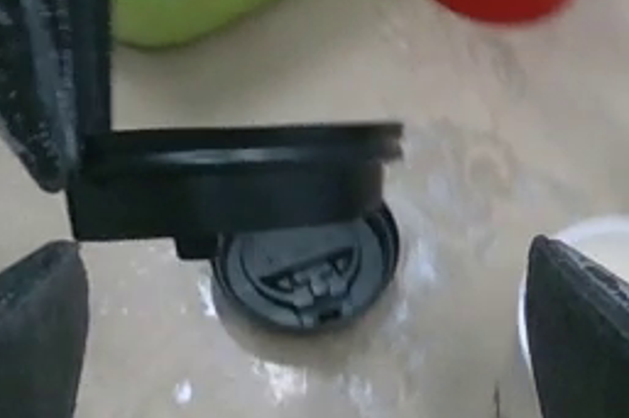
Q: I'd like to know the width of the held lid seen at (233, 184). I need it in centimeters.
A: around 2.2 cm
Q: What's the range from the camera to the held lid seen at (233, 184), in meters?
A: around 0.202 m
